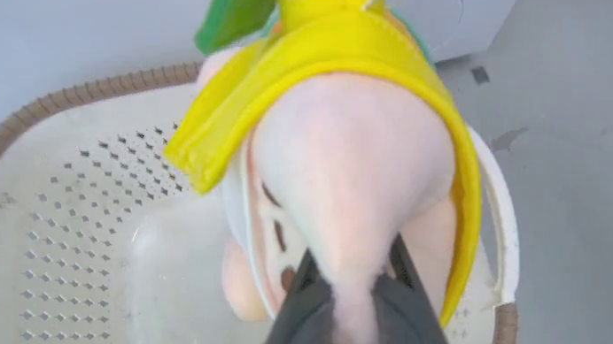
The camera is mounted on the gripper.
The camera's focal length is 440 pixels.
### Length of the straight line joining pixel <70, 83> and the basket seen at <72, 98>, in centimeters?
roughly 4.8 centimeters

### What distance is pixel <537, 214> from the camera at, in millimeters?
The depth is 400 millimeters.

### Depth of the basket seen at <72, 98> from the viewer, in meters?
Close to 0.290 meters.

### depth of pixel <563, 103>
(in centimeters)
It's roughly 44.3 centimeters from the lens.

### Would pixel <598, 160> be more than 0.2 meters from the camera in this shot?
Yes

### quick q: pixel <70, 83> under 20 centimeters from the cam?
No

